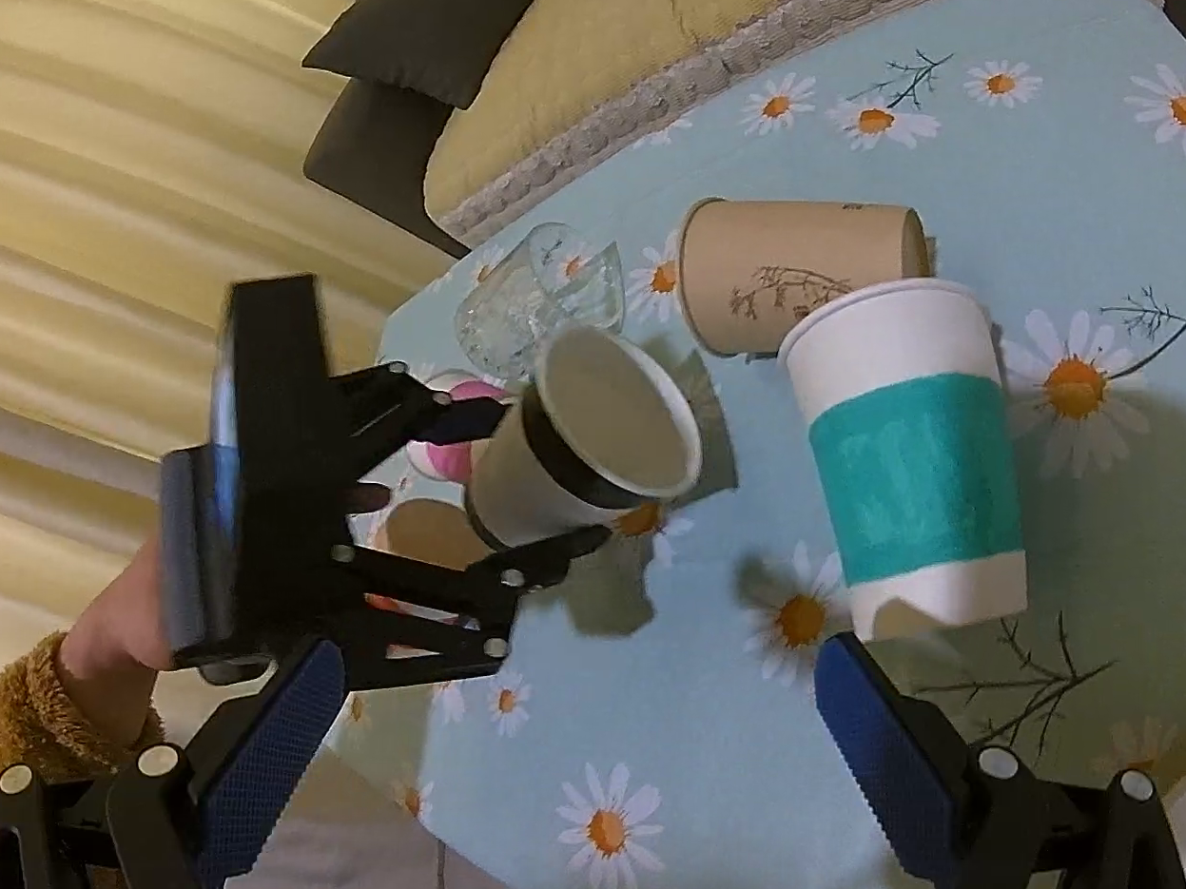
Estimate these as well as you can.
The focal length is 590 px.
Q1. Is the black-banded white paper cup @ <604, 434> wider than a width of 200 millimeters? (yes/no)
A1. no

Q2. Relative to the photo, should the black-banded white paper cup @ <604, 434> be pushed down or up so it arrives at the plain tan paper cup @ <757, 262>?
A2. up

